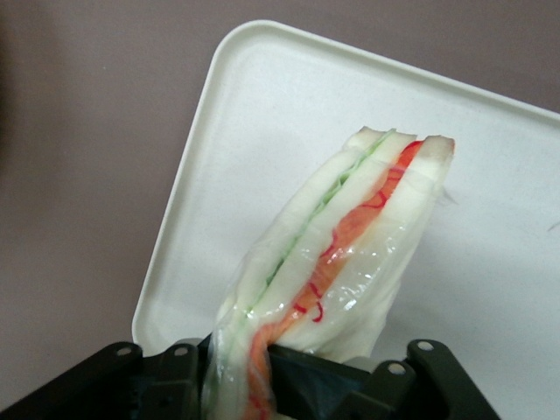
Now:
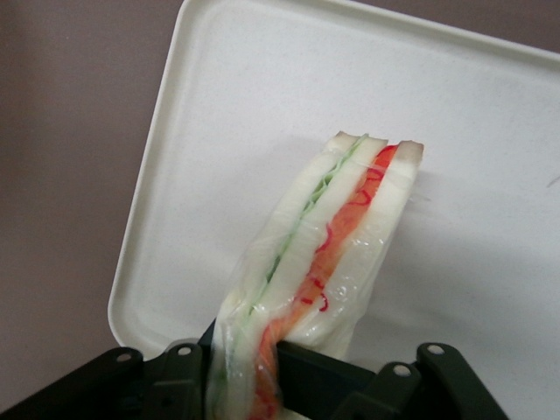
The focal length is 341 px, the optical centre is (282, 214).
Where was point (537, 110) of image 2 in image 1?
[541, 162]
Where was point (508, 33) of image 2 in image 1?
[517, 91]
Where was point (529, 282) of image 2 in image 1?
[529, 316]
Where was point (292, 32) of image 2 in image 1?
[319, 77]
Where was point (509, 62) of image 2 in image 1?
[517, 117]
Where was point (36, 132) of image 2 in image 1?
[68, 153]
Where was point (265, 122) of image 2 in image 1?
[290, 158]
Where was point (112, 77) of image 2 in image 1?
[145, 106]
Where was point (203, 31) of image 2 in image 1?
[235, 70]
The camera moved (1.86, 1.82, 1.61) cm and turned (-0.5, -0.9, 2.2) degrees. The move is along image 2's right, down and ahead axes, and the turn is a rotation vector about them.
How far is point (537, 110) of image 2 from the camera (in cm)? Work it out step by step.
Same point in image 1: (541, 162)
Lens distortion: small
Without the rotation = (541, 162) rotated by (0.5, 0.9, -2.2) degrees = (548, 148)
Disparity in y = 148 - 110 = 38 px
Pixels from centre = 148 - 214 = -66 px
Depth = (focal length * move down - pixels from centre * move ahead) / disparity = (341 * 1.82 - (-66) * 1.61) / 38 = (620.62 - (-106.26)) / 38 = 726.88 / 38 = 19.1 cm
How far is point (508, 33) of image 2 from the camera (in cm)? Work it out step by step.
Same point in image 1: (517, 91)
Lens distortion: small
Without the rotation = (517, 91) rotated by (0.5, 0.9, -2.2) degrees = (521, 77)
Disparity in y = 77 - 33 = 44 px
Pixels from centre = 77 - 214 = -137 px
Depth = (focal length * move down - pixels from centre * move ahead) / disparity = (341 * 1.82 - (-137) * 1.61) / 44 = (620.62 - (-220.57)) / 44 = 841.19 / 44 = 19.1 cm
